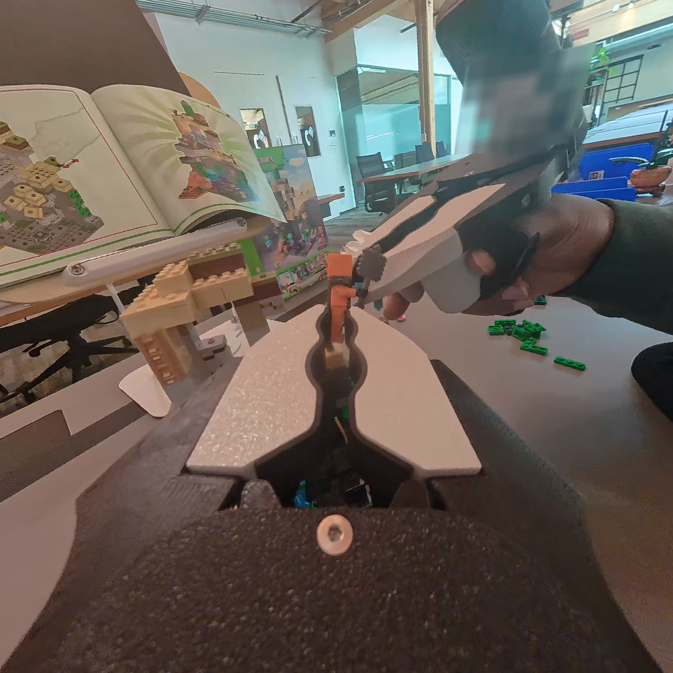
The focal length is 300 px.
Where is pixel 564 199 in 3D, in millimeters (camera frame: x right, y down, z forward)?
(143, -85, 181)

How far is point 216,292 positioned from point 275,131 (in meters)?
5.839

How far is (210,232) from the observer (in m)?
0.374

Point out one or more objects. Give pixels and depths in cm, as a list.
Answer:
- table [560,417]: 24.3 cm

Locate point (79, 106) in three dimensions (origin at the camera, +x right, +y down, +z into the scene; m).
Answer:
(-0.276, -0.248, 0.318)

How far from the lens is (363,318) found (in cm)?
11.7

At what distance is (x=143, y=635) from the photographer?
1.57 inches

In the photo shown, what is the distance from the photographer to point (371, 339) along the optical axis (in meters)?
0.103

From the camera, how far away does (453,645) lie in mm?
39

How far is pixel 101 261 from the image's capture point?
304 mm

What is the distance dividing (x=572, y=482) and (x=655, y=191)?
1031 millimetres

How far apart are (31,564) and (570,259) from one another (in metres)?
0.437

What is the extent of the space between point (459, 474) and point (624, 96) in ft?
25.579

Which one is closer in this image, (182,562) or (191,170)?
(182,562)

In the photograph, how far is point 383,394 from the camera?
8.2cm

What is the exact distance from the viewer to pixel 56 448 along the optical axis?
0.333m

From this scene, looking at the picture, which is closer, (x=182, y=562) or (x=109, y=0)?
(x=182, y=562)
